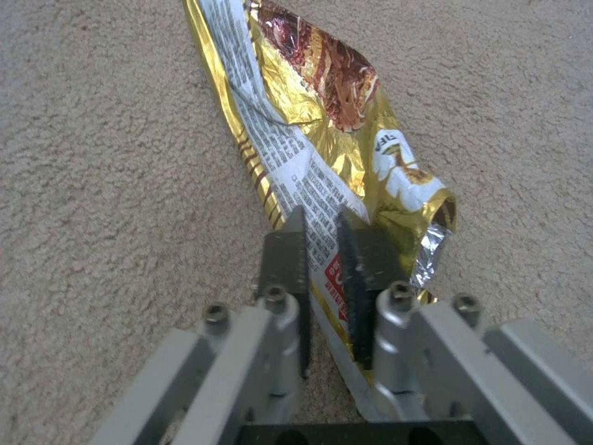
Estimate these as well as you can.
the gold wrapper at pixel (322, 143) distance to camera (inches) = 5.3
straight-line distance the gold wrapper at pixel (322, 143) to point (385, 293) (inches) = 2.5
viewer distance to point (359, 164) (inches) = 5.0
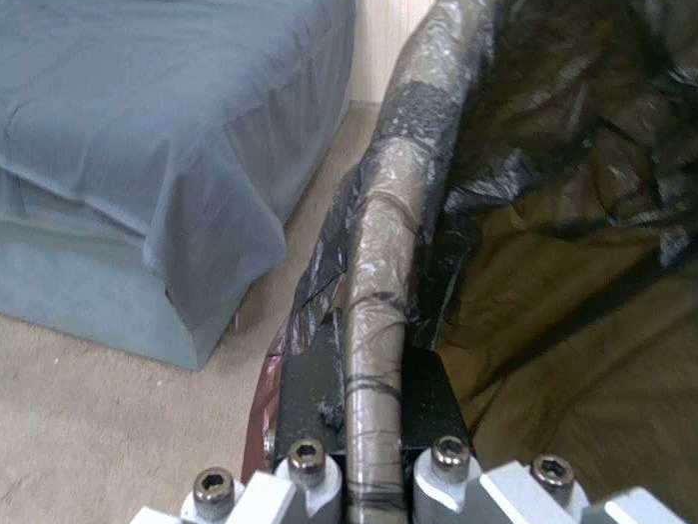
the sofa at pixel (88, 111) distance to camera (inches) = 21.5
straight-line distance the trash bin at pixel (380, 240) to point (127, 91) (inches) = 21.8
viewer distance to the trash bin at pixel (380, 240) (inches) = 4.7
